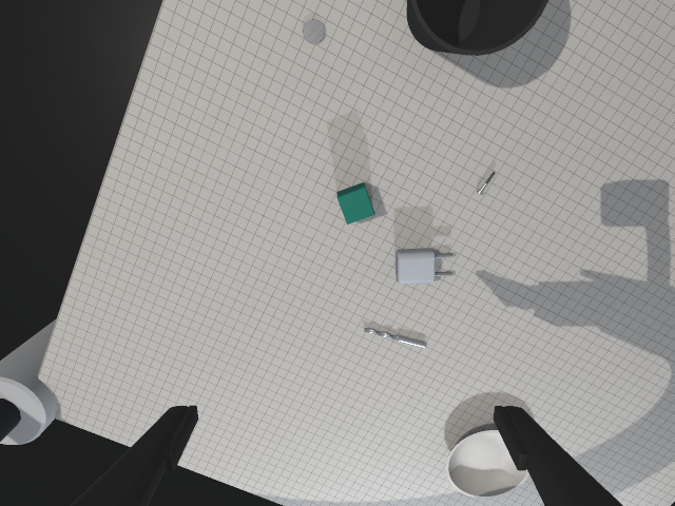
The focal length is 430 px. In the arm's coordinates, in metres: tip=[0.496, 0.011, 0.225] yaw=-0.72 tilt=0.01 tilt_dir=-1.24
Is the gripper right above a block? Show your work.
Block: pixel (355, 202)
Spot straight below the gripper: (340, 196)
Gap right in the picture ≈ 0.013 m
Gap up in the picture ≈ -0.006 m
Picture right, in the arm's axes = (cos(yaw), sin(yaw)) = (cos(-0.72), sin(-0.72)) = (0.752, -0.659)
Picture up, in the arm's axes = (-sin(yaw), cos(yaw)) = (0.659, 0.752)
Move = gap right × picture right + gap up × picture up = 0.013 × (0.752, -0.659) + (-0.006) × (0.659, 0.752) = (0.006, -0.013) m
Target = tip + move = (0.496, 0.011) + (0.006, -0.013) = (0.502, -0.002) m
Length of the move = √(0.006² + (-0.013)²) = 0.014 m
Lined up (within 0.02 m)? 0.014 < 0.02, so yes
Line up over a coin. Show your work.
Coin: pixel (313, 31)
Spot straight below the gripper: (340, 196)
Gap right in the picture ≈ -0.022 m
Gap up in the picture ≈ 0.136 m
Picture right, in the arm's axes = (cos(yaw), sin(yaw)) = (cos(-0.72), sin(-0.72)) = (0.752, -0.659)
Picture up, in the arm's axes = (-sin(yaw), cos(yaw)) = (0.659, 0.752)
Move = gap right × picture right + gap up × picture up = -0.022 × (0.752, -0.659) + 0.136 × (0.659, 0.752) = (0.073, 0.117) m
Target = tip + move = (0.496, 0.011) + (0.073, 0.117) = (0.569, 0.128) m
Length of the move = √(0.073² + 0.117²) = 0.138 m
Lined up to begin with (within 0.02 m)? 0.138 ≥ 0.02, so no
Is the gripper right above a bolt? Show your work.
Bolt: pixel (485, 183)
Spot straight below the gripper: (340, 196)
Gap right in the picture ≈ 0.134 m
Gap up in the picture ≈ 0.006 m
Picture right, in the arm's axes = (cos(yaw), sin(yaw)) = (cos(-0.72), sin(-0.72)) = (0.752, -0.659)
Picture up, in the arm's axes = (-sin(yaw), cos(yaw)) = (0.659, 0.752)
Move = gap right × picture right + gap up × picture up = 0.134 × (0.752, -0.659) + 0.006 × (0.659, 0.752) = (0.105, -0.084) m
Target = tip + move = (0.496, 0.011) + (0.105, -0.084) = (0.601, -0.073) m
Length of the move = √(0.105² + (-0.084)²) = 0.134 m
Lined up (within 0.02 m)? 0.134 ≥ 0.02, so no
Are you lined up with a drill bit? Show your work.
Drill bit: pixel (396, 337)
Spot straight below the gripper: (340, 196)
Gap right in the picture ≈ 0.056 m
Gap up in the picture ≈ -0.155 m
Picture right, in the arm's axes = (cos(yaw), sin(yaw)) = (cos(-0.72), sin(-0.72)) = (0.752, -0.659)
Picture up, in the arm's axes = (-sin(yaw), cos(yaw)) = (0.659, 0.752)
Move = gap right × picture right + gap up × picture up = 0.056 × (0.752, -0.659) + (-0.155) × (0.659, 0.752) = (-0.060, -0.153) m
Target = tip + move = (0.496, 0.011) + (-0.060, -0.153) = (0.436, -0.142) m
Length of the move = √((-0.060)² + (-0.153)²) = 0.164 m
Lined up (within 0.02 m)? 0.164 ≥ 0.02, so no
